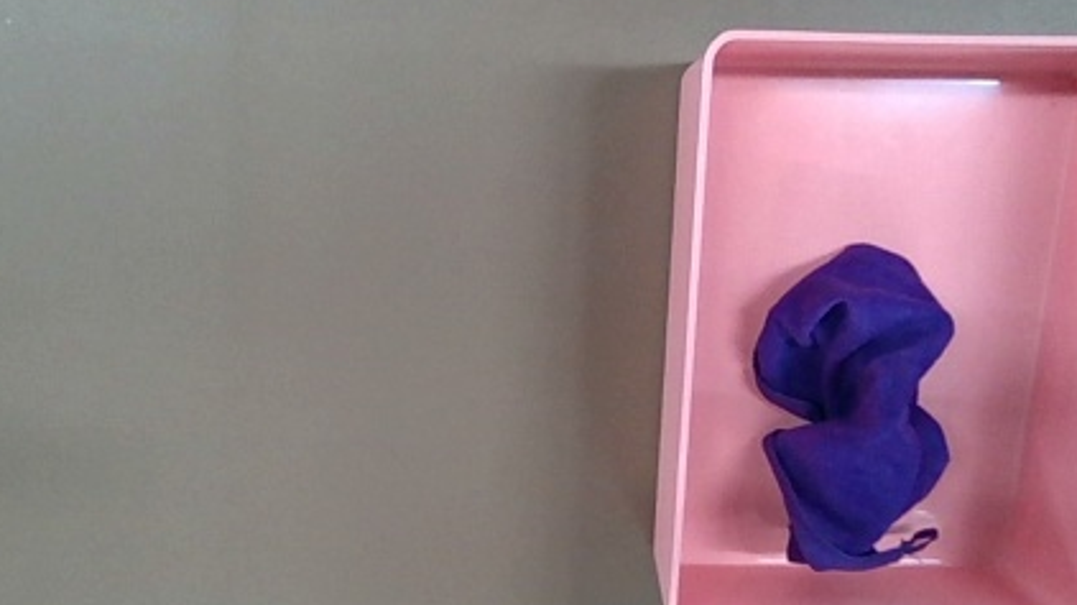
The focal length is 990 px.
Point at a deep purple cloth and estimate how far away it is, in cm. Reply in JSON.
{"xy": [848, 343], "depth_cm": 53.8}
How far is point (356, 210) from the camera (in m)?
0.563
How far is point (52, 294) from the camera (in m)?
0.576
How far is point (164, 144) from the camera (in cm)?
55.4
